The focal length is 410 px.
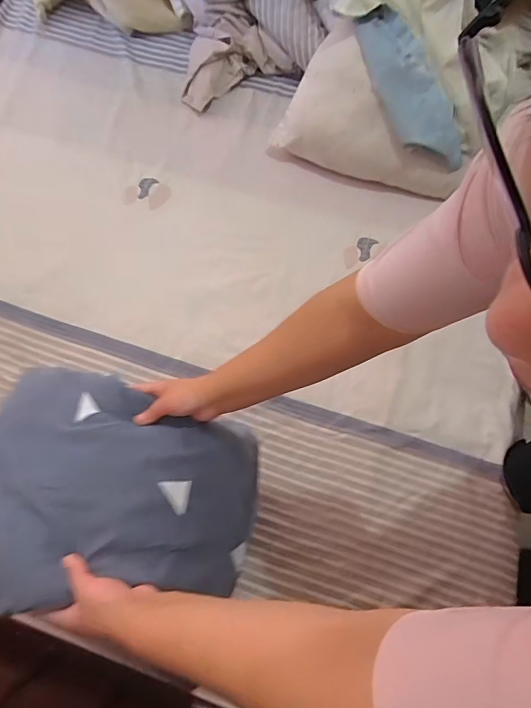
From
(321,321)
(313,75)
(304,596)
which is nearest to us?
(321,321)

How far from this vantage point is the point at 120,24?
128.7 centimetres

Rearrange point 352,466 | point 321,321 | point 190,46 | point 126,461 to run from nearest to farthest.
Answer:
1. point 321,321
2. point 126,461
3. point 352,466
4. point 190,46

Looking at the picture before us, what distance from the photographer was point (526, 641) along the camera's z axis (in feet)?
0.798

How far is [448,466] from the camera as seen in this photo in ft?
2.726

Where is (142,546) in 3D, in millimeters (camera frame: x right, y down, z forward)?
(-146, 228, 493)

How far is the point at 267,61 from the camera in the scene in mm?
1136

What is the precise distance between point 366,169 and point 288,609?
104.7cm

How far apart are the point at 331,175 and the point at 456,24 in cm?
39.9

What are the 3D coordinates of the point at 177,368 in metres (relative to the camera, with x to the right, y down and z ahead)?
(-0.191, 0.031, 0.894)

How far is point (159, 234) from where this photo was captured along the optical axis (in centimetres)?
100.4

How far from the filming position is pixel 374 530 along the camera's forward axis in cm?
79.9

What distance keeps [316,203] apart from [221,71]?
0.490m

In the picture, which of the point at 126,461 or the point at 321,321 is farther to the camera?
the point at 126,461

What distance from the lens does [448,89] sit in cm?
90.1

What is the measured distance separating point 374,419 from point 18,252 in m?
0.918

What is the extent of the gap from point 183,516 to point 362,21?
3.470 feet

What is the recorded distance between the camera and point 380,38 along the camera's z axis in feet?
2.910

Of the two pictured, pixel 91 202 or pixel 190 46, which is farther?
pixel 190 46

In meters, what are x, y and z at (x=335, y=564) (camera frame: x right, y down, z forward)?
(0.130, 0.391, 0.777)

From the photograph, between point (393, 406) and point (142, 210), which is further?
point (142, 210)

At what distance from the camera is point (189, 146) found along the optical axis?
1.107 meters

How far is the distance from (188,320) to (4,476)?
1.591 feet
